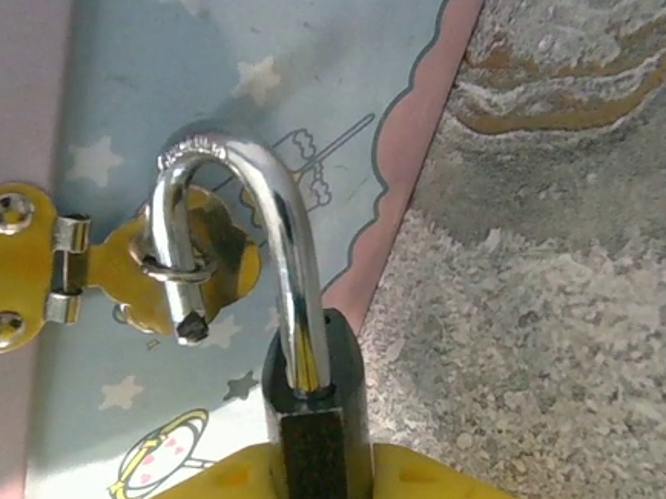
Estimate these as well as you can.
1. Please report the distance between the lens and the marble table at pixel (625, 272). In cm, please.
roughly 7.5 centimeters
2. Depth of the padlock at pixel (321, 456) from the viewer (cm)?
roughly 7.3 centimeters
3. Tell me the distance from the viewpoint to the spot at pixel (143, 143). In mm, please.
roughly 75 millimeters
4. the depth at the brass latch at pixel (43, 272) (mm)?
roughly 73 millimeters
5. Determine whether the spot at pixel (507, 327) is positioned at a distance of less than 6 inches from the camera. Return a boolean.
true
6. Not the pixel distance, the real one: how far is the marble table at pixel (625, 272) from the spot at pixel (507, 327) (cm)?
roughly 2.0 centimeters
